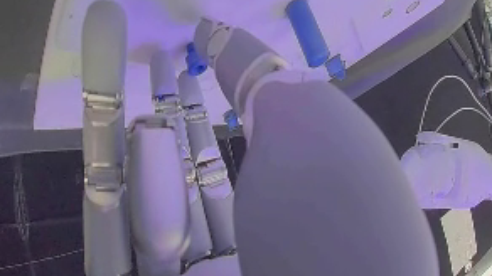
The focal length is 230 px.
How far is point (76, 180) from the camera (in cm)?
56.4
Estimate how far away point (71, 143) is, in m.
0.202
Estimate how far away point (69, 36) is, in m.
0.102
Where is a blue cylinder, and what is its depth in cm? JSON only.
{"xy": [297, 10], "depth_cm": 14.4}
